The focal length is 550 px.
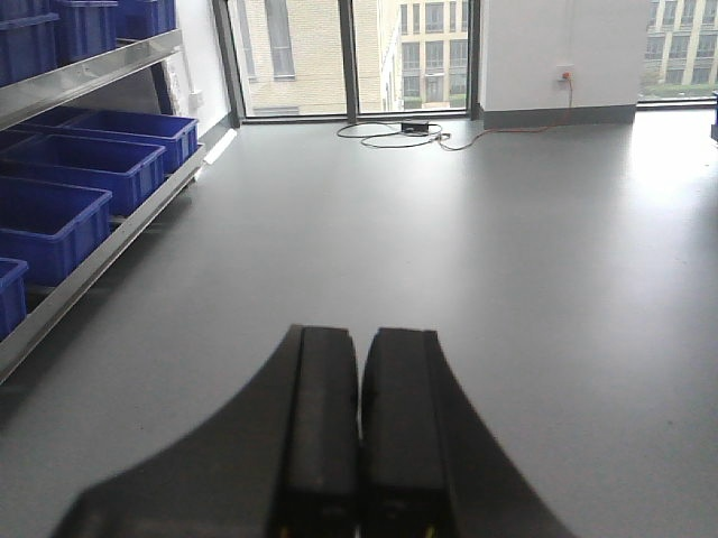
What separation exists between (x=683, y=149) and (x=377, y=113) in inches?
72.00

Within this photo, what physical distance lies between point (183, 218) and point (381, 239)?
3.094 feet

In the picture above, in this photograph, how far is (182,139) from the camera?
245.0 centimetres

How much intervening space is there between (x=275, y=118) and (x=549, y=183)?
81.56 inches

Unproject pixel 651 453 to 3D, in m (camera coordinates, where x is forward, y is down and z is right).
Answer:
(1.149, 0.438, 0.632)

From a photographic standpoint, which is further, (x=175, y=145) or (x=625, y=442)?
(x=175, y=145)

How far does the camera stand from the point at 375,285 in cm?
183.0

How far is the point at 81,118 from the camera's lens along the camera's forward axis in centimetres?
253.4

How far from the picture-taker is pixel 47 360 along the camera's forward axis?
1595 millimetres

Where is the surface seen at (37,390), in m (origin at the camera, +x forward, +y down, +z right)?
(1.478, 0.395, -0.819)

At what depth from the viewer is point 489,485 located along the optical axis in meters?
0.085

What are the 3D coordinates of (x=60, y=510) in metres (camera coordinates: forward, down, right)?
(1.145, 0.555, -0.589)

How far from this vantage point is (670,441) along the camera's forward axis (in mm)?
1175

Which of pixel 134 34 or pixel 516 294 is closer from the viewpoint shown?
pixel 516 294

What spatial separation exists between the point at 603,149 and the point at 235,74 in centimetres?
235.9

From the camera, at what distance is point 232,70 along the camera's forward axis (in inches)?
147.48

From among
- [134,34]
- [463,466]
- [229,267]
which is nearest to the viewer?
[463,466]

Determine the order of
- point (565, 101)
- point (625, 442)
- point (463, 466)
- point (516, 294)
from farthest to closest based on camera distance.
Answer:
point (565, 101)
point (516, 294)
point (625, 442)
point (463, 466)

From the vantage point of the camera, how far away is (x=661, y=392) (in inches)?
51.12

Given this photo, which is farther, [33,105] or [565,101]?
[565,101]

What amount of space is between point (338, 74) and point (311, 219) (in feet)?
5.589

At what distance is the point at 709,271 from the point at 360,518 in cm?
201.0

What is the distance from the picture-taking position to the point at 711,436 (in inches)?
46.27
